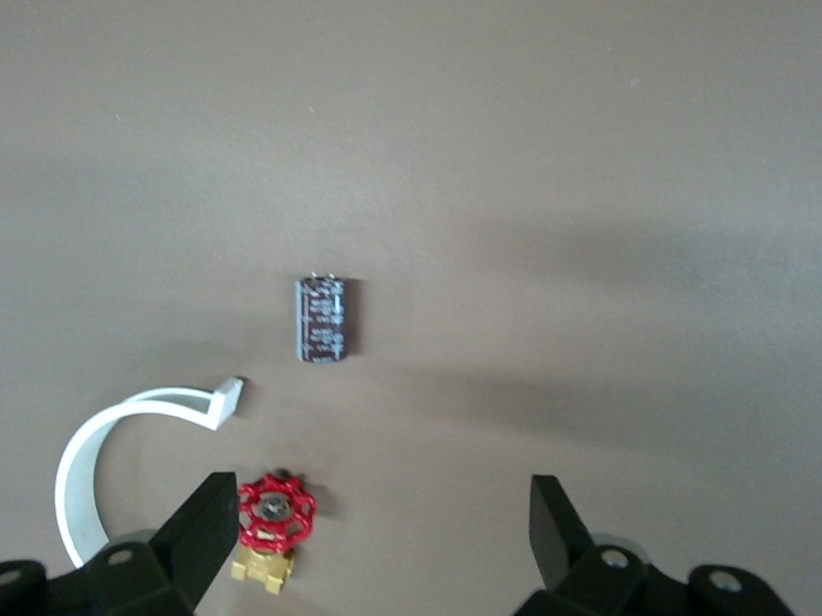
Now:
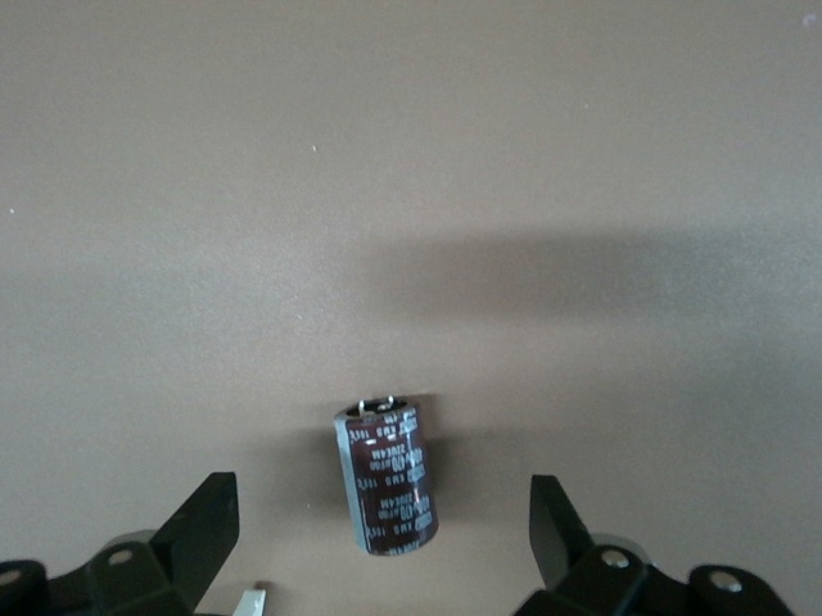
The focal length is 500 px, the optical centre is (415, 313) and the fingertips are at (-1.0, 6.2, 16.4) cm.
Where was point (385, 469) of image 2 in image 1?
[318, 312]
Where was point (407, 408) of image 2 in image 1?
[340, 281]
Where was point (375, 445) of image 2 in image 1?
[314, 296]
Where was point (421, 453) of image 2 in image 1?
[342, 309]
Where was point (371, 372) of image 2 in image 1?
[327, 260]
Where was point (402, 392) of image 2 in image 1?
[342, 274]
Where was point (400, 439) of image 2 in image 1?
[330, 297]
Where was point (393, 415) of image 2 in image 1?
[328, 282]
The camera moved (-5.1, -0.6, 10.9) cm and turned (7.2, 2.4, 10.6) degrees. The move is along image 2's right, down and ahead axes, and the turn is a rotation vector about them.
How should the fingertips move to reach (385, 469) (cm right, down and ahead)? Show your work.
Same point in image 1: (318, 312)
Lens distortion: small
Without the rotation = (318, 312) rotated by (-7.2, -2.4, -10.6) degrees = (302, 395)
Parallax in x = 302 − 385 = -83 px
Pixels from centre = 302 − 415 = -113 px
Depth = (focal length × move right − pixels from centre × move ahead) ÷ parallax = (500 × (-5.1) − (-113) × 10.9) ÷ (-83) = (-2550 − (-1231.7)) ÷ (-83) = -1318.3 ÷ (-83) = 15.9 cm
Right of the camera = (x − centre x) × depth ÷ focal length = (385 − 415) × 15.9 ÷ 500 = -1.0 cm
Down from the camera = (y − centre y) × depth ÷ focal length = (469 − 313) × 15.9 ÷ 500 = 5.0 cm
Offset = (right, down, depth) − fingertips = (-1.0, 5.0, 15.9) − (-1.0, 6.2, 16.4) = (0.0, -1.2, -0.5) cm
Between the fingers? maybe
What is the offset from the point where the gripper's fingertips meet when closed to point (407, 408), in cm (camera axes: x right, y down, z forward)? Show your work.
Same point in image 1: (340, 281)
Lens distortion: small
Without the rotation = (340, 281) rotated by (-7.2, -2.4, -10.6) degrees = (320, 360)
Parallax in x = 320 − 407 = -87 px
Pixels from centre = 320 − 415 = -95 px
Depth = (focal length × move right − pixels from centre × move ahead) ÷ parallax = (500 × (-5.1) − (-95) × 10.9) ÷ (-87) = (-2550 − (-1035.5)) ÷ (-87) = -1514.5 ÷ (-87) = 17.4 cm
Right of the camera = (x − centre x) × depth ÷ focal length = (407 − 415) × 17.4 ÷ 500 = -0.3 cm
Down from the camera = (y − centre y) × depth ÷ focal length = (408 − 313) × 17.4 ÷ 500 = 3.3 cm
Offset = (right, down, depth) − fingertips = (-0.3, 3.3, 17.4) − (-1.0, 6.2, 16.4) = (0.7, -2.9, 1.0) cm
Between the fingers? no
